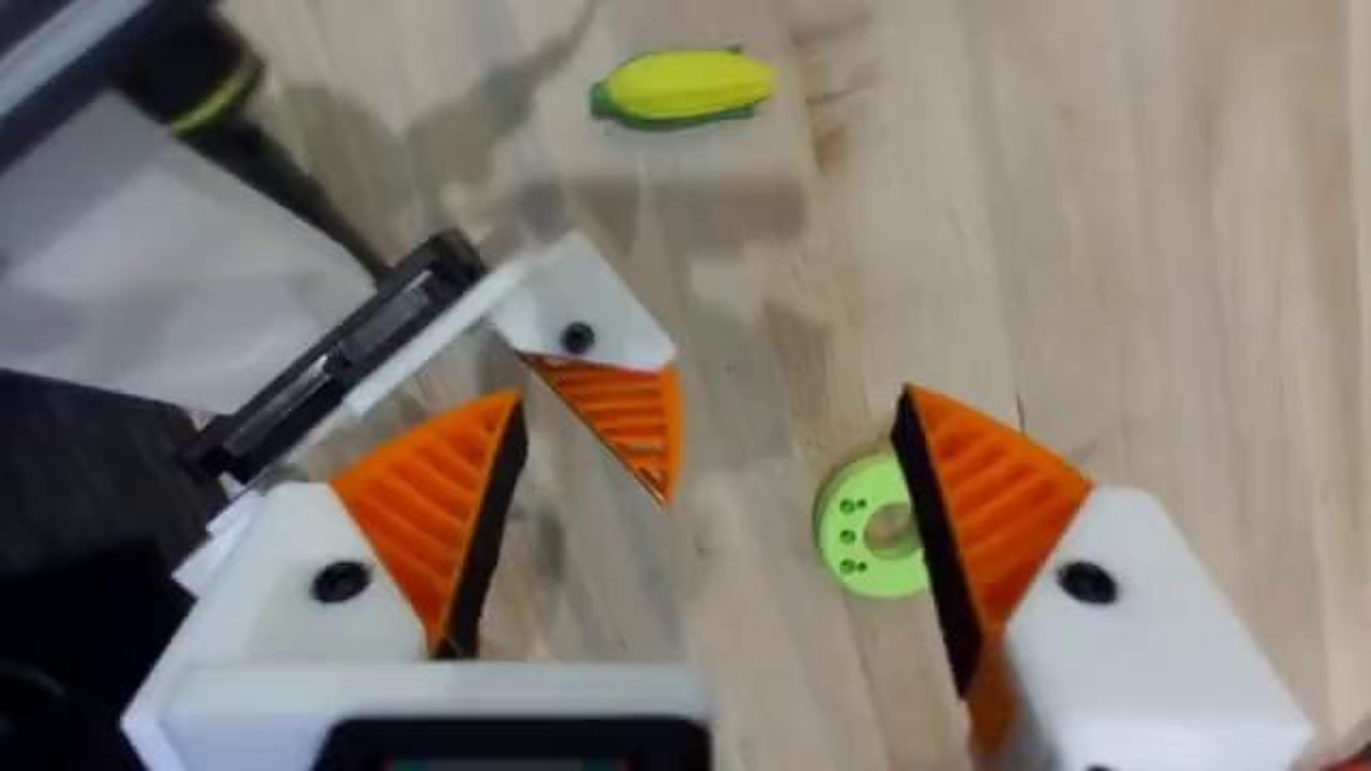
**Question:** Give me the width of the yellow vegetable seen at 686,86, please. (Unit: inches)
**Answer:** The yellow vegetable seen at 686,86 is approximately 1.3 inches in width.

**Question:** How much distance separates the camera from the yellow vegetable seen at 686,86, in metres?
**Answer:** The yellow vegetable seen at 686,86 sits 0.370 metres from the camera.

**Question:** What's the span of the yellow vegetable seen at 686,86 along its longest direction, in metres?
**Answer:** The longest visible dimension of the yellow vegetable seen at 686,86 is 0.090 metres.

